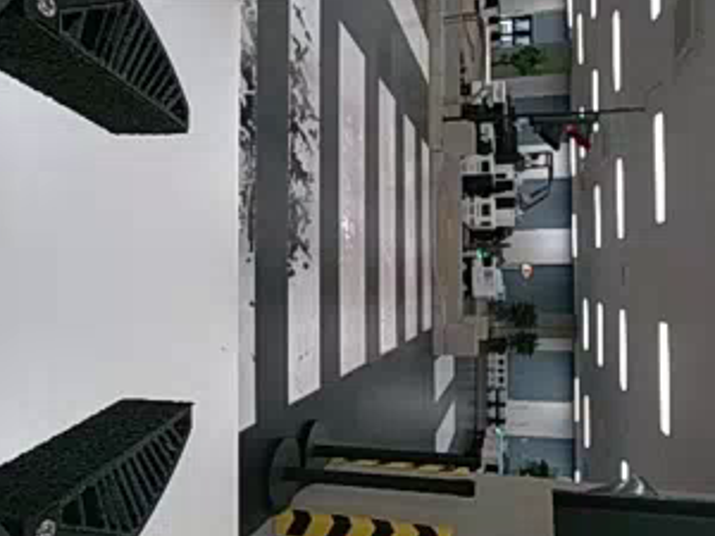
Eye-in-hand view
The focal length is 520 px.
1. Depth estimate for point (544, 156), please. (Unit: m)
Somewhere near 12.23 m.
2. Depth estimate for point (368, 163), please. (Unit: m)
Somewhere near 3.83 m.
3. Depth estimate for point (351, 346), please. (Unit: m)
Somewhere near 3.44 m.
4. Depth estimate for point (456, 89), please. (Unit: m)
Somewhere near 7.43 m.
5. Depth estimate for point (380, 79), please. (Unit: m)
Somewhere near 4.20 m.
